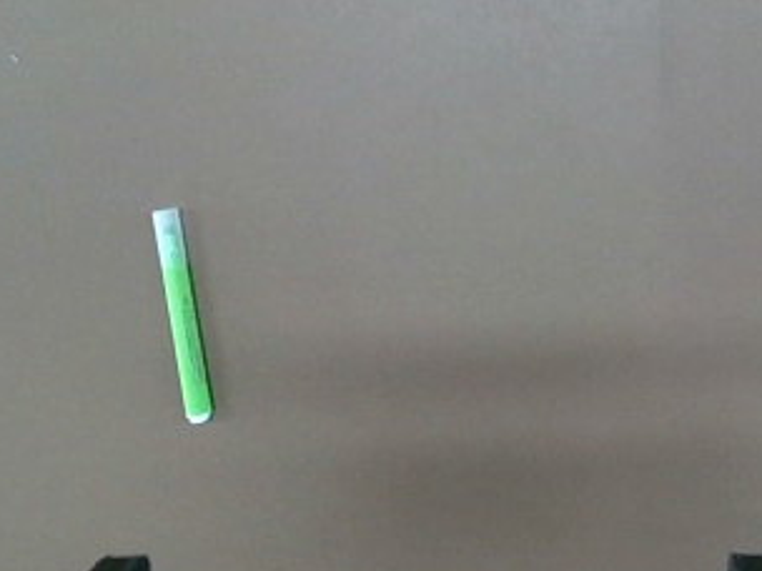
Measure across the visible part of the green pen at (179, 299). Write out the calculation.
Actual size ~ 13.1 cm
Opposite edges: (165, 212), (201, 422)
Size in pixels = sqrt((201 - 165)**2 + (422 - 212)**2) = 213 px
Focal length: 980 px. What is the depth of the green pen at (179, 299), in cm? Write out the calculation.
Distance from the camera = focal length * actual size / size in pixels = 980 * 13.1 / 213 = 60.3 cm
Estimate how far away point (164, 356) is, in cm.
59.8
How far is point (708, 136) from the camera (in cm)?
56.8
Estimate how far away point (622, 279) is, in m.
0.58
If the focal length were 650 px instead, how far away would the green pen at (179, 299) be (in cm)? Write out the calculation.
Distance from the camera = focal length * actual size / size in pixels = 650 * 13.1 / 213 = 40.0 cm
